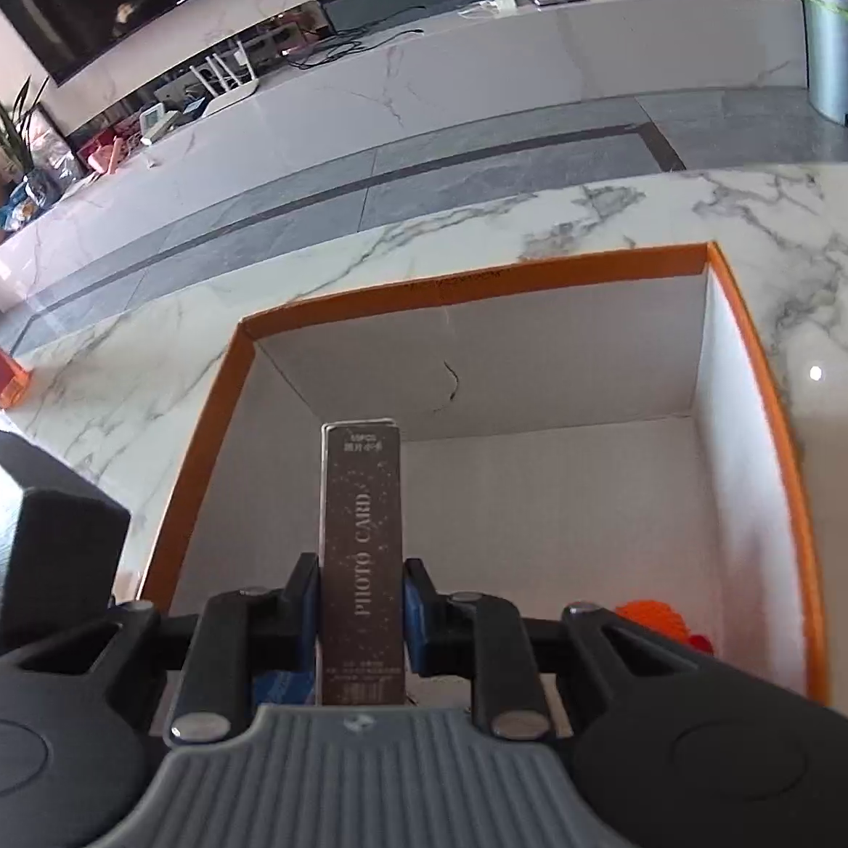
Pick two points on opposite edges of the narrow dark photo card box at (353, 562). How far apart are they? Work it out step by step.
True size ~ 1.9 cm
Edge pixels: (319, 562), (403, 562)
Size in pixels = 403 - 319 = 84 px
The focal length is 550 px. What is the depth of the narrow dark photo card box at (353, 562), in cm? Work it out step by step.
Depth = focal length * true size / size in pixels = 550 * 1.9 / 84 = 12.4 cm
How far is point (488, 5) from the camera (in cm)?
117.8
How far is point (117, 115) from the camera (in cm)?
167.6
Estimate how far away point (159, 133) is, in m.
1.563
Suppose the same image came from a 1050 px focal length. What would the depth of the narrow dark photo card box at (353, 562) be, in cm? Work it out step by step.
Depth = focal length * true size / size in pixels = 1050 * 1.9 / 84 = 23.8 cm
